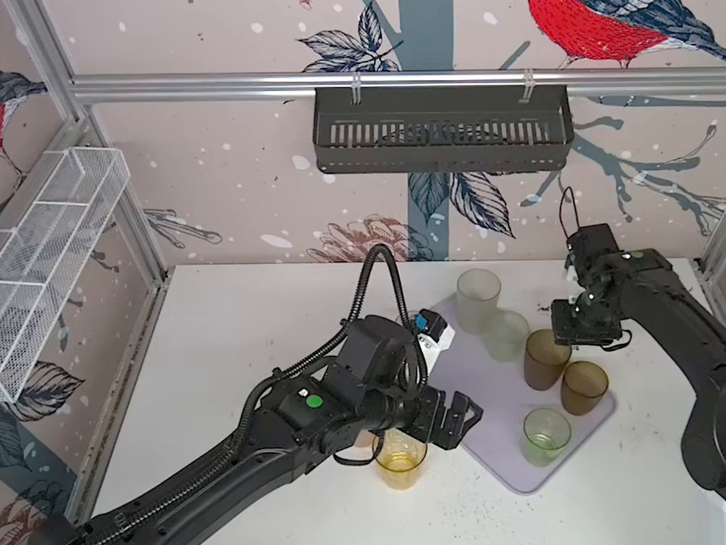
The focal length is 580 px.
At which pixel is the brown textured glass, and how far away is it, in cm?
(585, 383), 99.6 cm
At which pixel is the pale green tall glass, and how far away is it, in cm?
(479, 289), 105.5 cm
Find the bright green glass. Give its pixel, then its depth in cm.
(546, 433), 95.8 cm
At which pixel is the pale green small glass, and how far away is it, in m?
(507, 332), 1.076 m
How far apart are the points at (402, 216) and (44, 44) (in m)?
0.657
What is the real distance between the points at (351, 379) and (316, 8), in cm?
61.4
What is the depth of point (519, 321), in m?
1.048
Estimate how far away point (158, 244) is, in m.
1.226
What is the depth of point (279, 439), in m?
0.518
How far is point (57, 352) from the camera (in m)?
0.950
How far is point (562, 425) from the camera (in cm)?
90.9
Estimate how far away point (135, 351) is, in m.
1.156
